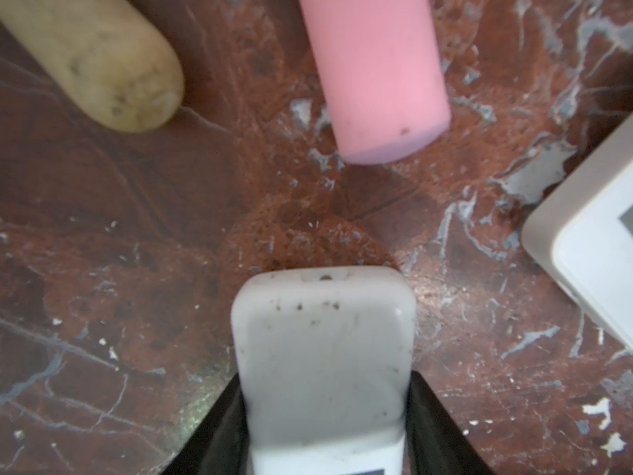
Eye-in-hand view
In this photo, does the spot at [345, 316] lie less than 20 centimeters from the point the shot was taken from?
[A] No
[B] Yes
B
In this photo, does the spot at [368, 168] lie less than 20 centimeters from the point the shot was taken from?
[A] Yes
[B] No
A
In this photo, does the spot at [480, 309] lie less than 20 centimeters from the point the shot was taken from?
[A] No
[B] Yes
B
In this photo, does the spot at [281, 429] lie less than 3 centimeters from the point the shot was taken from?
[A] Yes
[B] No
B
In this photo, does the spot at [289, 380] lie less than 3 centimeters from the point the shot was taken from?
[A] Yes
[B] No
B
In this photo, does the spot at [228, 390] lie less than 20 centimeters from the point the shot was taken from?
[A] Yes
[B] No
A
